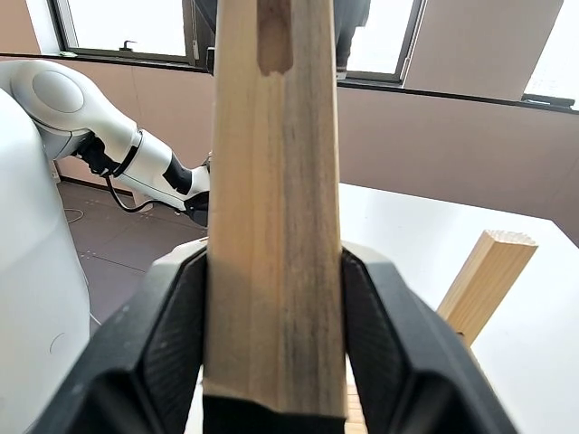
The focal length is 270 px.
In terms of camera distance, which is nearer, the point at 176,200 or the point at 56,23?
the point at 176,200

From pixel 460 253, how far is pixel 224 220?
63.1cm

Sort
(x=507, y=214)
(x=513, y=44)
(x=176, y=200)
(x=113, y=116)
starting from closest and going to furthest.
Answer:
1. (x=113, y=116)
2. (x=176, y=200)
3. (x=507, y=214)
4. (x=513, y=44)

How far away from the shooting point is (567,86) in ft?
3.575

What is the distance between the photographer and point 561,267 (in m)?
0.558

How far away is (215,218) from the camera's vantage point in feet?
0.297

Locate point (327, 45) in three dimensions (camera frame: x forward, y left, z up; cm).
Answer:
(9.7, -1.7, 6.6)

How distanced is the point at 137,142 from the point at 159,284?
0.343 metres

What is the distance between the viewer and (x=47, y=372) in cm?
27.8

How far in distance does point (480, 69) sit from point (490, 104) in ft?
0.468

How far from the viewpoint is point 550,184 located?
1153 mm

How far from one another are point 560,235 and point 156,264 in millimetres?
915

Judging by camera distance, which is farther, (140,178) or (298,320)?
(140,178)

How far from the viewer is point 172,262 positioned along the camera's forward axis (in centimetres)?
7.8

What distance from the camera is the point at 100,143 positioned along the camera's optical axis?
0.336 meters

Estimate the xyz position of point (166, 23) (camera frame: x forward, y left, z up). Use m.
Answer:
(1.512, 0.630, 1.152)

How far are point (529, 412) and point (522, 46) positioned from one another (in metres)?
1.288

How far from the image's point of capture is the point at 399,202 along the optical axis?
0.751 m

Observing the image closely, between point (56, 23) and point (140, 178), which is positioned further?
point (56, 23)

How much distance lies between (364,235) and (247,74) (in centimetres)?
55.9

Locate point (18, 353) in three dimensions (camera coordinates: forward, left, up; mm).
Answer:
(245, 238, -109)

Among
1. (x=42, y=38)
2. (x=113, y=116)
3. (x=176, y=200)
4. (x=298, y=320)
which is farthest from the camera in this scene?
(x=42, y=38)

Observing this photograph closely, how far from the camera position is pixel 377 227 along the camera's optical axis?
2.119 feet
